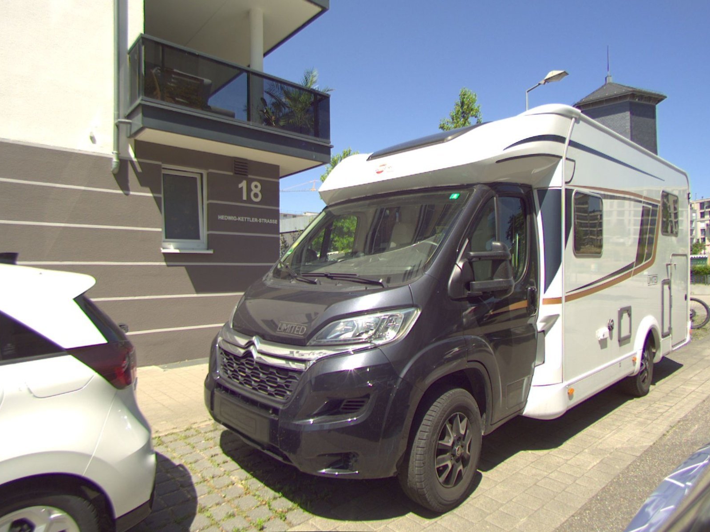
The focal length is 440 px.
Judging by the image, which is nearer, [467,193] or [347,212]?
[467,193]

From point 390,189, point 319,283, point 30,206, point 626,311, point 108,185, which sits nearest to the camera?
point 319,283

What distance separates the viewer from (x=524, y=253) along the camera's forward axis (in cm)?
359

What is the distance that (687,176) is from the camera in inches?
257

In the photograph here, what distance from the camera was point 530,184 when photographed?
3660 millimetres

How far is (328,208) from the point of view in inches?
172

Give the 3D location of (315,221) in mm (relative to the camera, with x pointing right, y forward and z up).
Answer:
(-388, 4270, 417)

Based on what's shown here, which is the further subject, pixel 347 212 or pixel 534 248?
pixel 347 212

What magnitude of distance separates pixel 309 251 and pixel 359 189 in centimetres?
73

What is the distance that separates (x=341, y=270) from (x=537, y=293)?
1.50 m

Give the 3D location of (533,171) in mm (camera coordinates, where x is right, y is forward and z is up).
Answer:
(1390, 3539, 714)

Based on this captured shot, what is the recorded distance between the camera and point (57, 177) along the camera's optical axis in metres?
5.70

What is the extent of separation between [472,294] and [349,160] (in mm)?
2354

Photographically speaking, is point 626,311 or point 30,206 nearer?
point 626,311

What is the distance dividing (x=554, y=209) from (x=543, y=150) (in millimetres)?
473

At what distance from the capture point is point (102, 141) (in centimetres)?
612

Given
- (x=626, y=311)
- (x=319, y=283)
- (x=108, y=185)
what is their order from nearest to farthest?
(x=319, y=283) < (x=626, y=311) < (x=108, y=185)

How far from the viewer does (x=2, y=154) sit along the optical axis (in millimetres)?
5296

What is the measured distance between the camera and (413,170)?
11.5 ft

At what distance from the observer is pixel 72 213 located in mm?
5814

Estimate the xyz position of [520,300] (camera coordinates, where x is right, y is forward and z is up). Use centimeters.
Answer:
(125, 344, -25)

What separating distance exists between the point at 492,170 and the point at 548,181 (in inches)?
26.5

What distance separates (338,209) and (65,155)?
164 inches
